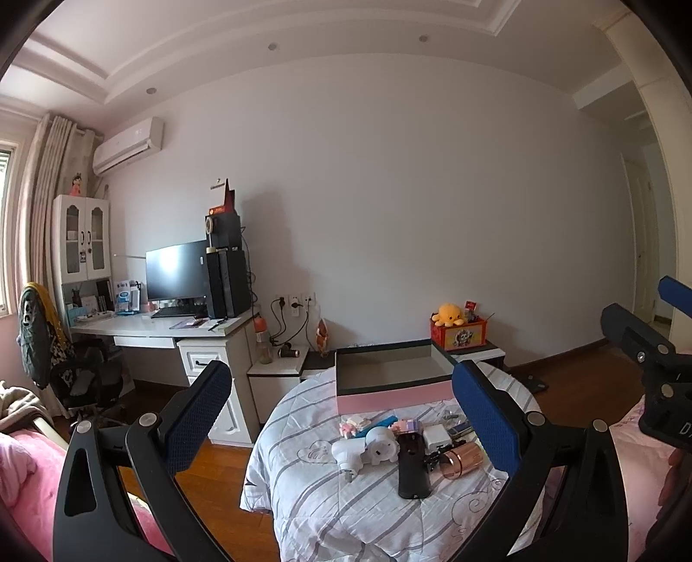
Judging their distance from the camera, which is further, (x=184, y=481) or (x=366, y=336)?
(x=366, y=336)

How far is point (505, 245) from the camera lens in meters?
1.59

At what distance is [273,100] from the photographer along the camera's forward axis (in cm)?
153.1

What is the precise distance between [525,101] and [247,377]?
2.95m

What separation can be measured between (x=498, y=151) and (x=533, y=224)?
606 mm

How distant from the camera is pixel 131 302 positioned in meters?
1.64

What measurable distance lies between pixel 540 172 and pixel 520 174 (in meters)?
0.24

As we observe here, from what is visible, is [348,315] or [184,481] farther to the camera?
[348,315]

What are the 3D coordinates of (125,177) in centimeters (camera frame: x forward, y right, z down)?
(161.4, -185.3, -92.7)

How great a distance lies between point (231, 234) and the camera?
4.591 feet

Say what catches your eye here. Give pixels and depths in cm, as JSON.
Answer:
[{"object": "white desk", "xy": [173, 328], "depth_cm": 119.3}, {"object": "striped quilt", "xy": [311, 510], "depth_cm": 26.0}, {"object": "yellow plush", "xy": [449, 314], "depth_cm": 145.8}, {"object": "rose-gold case", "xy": [463, 461], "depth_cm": 28.0}, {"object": "black remote", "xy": [412, 466], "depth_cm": 31.1}, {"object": "white charger", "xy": [435, 435], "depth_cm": 36.4}]

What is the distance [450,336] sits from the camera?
1.45 meters

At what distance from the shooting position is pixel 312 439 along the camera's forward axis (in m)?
0.41

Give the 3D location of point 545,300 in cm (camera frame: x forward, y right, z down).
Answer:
(162.4, 160.0, 12.6)

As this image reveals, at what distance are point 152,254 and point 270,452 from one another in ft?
5.52

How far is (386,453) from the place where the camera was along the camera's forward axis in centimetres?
33.8

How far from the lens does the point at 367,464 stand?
1.125ft

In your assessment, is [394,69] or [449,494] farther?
[394,69]
